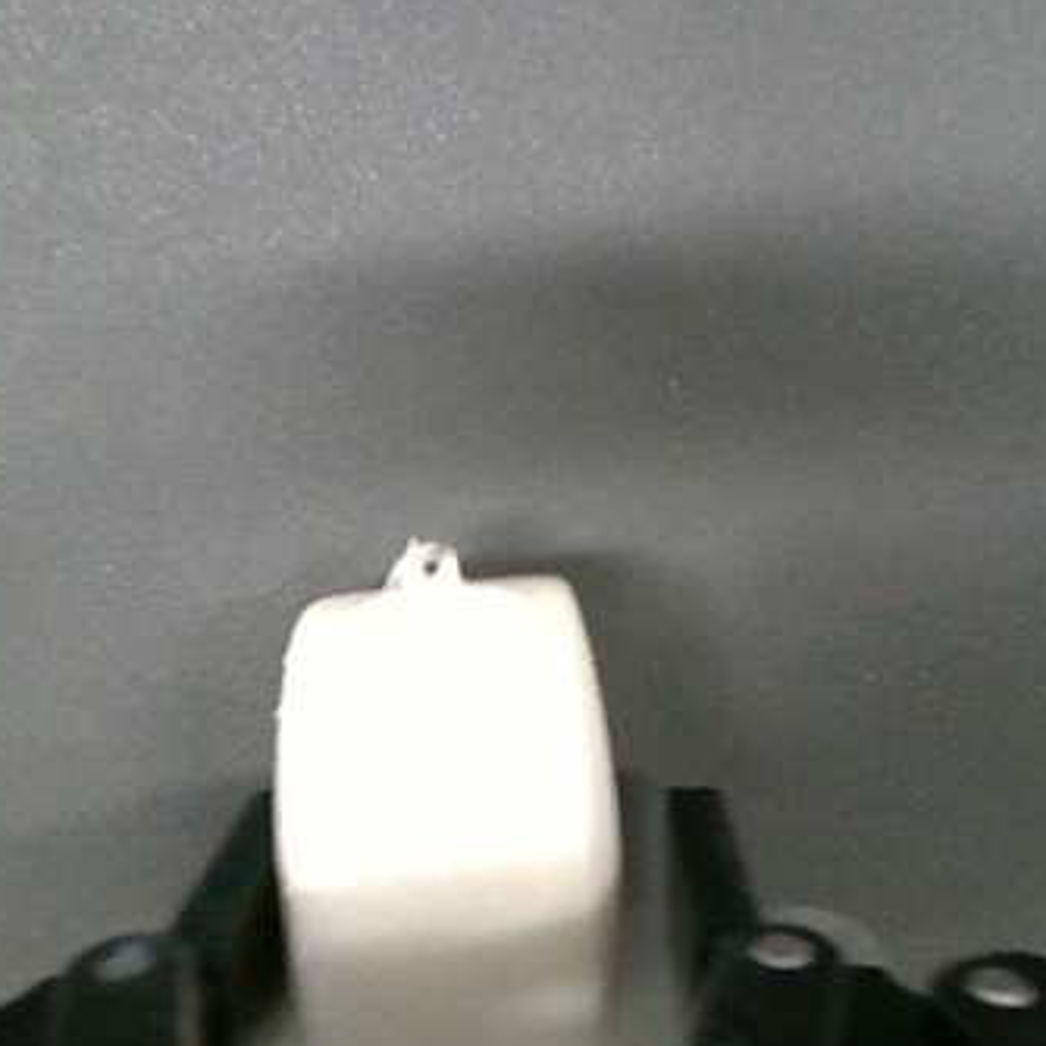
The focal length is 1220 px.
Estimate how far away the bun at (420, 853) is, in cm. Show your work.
Actual span: about 3.4 cm
Edges: (277, 864), (621, 839)
Apparent span = sqrt((621 - 277)^2 + (864 - 839)^2) = 345 px
Distance = focal length * actual span / apparent span = 1220 * 3.4 / 345 = 12.0 cm
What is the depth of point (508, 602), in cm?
13.6
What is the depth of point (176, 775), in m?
0.167
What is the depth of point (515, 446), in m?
0.159
